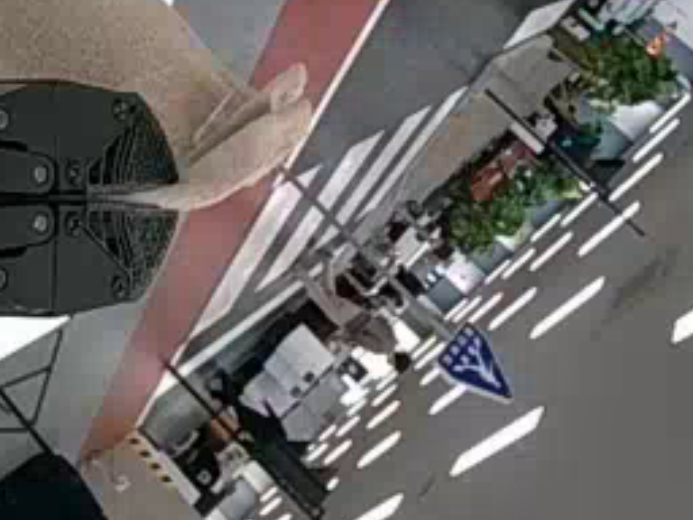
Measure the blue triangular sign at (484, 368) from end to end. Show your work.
Actual span ≈ 43.3 cm
Edges: (448, 344), (509, 384)
Span in the image = √((509 - 448)² + (384 - 344)²) = 73 px
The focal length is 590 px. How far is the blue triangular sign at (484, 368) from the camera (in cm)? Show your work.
Distance = focal length × actual span / span in the image = 590 × 43.3 / 73 = 350.0 cm
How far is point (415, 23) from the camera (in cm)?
394.4
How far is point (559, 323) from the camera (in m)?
7.00
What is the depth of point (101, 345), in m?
3.85
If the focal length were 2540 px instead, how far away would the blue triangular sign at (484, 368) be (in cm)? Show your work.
Distance = focal length × actual span / span in the image = 2540 × 43.3 / 73 = 1506.6 cm
